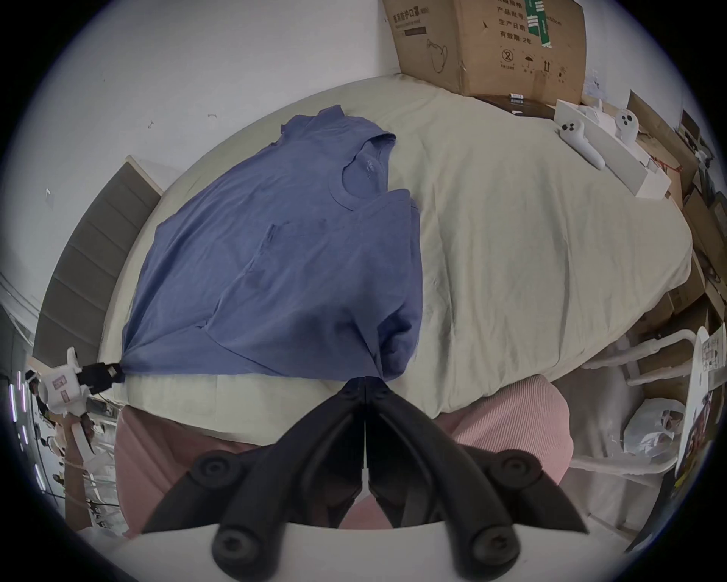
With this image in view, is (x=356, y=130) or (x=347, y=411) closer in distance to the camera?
(x=347, y=411)

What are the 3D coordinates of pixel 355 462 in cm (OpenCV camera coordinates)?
(-0.4, 7.5, 7.5)

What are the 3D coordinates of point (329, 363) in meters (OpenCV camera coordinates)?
(-0.025, 0.052, 0.149)

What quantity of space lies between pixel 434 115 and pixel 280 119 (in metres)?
0.570

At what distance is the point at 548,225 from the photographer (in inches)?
6.32

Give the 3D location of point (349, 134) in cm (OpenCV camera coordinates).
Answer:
(-2.6, -28.9, 32.9)

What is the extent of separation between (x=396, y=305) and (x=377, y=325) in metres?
0.019

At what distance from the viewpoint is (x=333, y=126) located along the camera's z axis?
0.371m

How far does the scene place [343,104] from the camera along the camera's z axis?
18.12 inches

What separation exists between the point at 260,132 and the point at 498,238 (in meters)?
0.788

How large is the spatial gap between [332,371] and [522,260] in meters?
0.183

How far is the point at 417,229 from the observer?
188mm

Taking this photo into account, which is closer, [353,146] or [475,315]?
[475,315]

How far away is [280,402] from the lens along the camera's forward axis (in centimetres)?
15.6

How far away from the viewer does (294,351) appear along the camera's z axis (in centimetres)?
15.9

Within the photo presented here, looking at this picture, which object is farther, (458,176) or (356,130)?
(356,130)

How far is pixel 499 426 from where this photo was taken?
0.112 m

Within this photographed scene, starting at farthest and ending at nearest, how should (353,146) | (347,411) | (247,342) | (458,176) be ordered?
1. (353,146)
2. (458,176)
3. (247,342)
4. (347,411)

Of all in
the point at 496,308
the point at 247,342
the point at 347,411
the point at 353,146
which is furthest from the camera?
the point at 353,146

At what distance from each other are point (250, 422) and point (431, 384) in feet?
0.526

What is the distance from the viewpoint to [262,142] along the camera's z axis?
0.467 m

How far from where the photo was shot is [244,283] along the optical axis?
21.5 centimetres

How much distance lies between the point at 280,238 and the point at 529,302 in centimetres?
25.9
